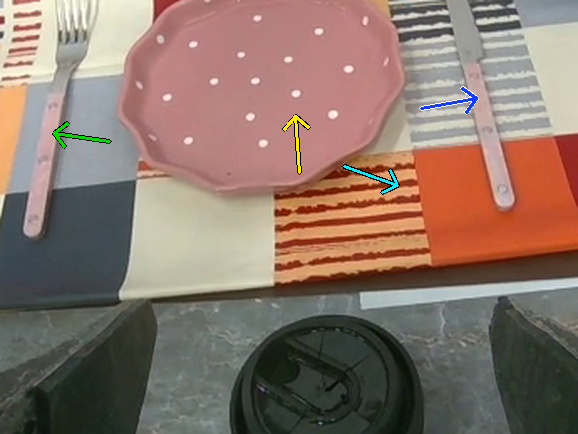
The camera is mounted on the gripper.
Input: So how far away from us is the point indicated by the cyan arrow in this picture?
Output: 41.1 centimeters
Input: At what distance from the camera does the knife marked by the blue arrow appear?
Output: 43.1 centimeters
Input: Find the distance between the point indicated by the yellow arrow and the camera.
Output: 44.1 centimeters
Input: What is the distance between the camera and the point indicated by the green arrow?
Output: 46.7 centimeters
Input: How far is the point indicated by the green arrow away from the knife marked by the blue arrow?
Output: 29.1 centimeters
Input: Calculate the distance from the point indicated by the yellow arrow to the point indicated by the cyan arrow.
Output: 8.5 centimeters
